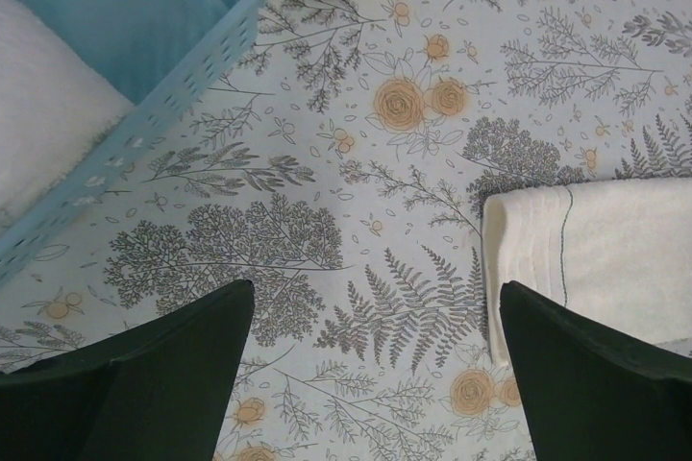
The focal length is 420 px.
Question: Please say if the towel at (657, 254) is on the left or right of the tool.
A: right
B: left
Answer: A

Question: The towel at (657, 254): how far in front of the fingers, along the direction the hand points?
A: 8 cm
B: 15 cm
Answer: B

